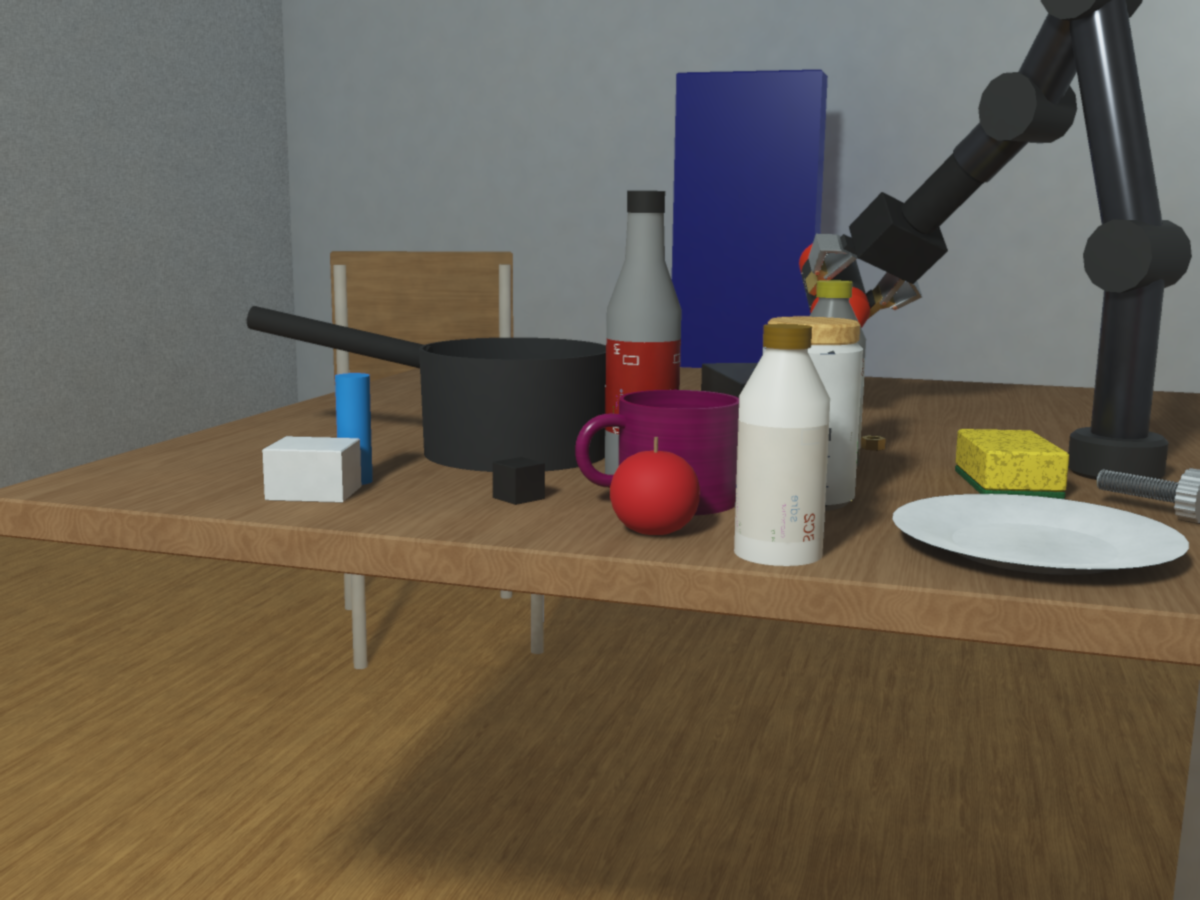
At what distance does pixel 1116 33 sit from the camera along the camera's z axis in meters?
0.947

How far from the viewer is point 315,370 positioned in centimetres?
440.1

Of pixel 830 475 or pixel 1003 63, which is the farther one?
pixel 1003 63

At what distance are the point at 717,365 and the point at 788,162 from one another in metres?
1.975

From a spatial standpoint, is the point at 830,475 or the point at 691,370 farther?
the point at 691,370

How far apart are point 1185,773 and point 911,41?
1972 millimetres

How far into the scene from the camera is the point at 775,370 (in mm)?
722

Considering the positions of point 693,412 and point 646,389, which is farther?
point 646,389

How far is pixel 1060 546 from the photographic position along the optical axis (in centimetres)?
77.0

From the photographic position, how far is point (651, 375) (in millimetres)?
927

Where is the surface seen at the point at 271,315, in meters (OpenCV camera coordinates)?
(-0.299, -0.123, 1.072)

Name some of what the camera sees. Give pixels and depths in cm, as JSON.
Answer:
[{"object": "sponge", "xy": [1011, 463], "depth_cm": 90.7}, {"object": "bottle", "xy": [641, 316], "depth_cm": 91.7}]

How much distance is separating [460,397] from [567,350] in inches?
6.58

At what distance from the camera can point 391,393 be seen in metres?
1.390

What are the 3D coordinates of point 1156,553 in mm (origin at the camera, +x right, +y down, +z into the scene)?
(343, 64, 727)

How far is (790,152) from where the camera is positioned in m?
2.869

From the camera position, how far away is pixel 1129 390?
3.170 ft

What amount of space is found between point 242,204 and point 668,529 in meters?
3.704
